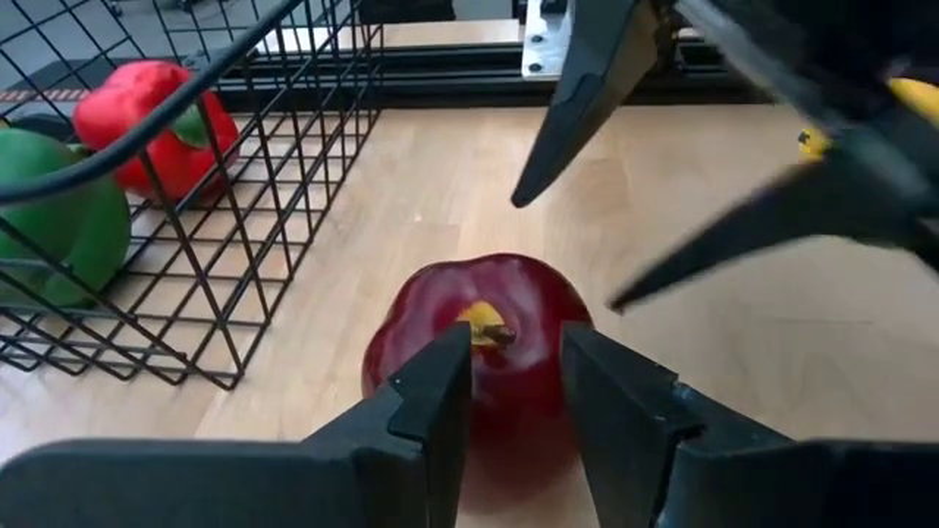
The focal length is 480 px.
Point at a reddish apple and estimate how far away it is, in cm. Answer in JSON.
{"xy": [503, 292], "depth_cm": 12.6}
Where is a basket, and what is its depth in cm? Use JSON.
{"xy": [170, 323], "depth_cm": 23.0}
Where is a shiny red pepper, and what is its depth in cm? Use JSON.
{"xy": [144, 81], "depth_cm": 26.1}
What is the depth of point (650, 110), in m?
0.335
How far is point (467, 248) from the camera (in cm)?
25.3
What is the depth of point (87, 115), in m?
0.255
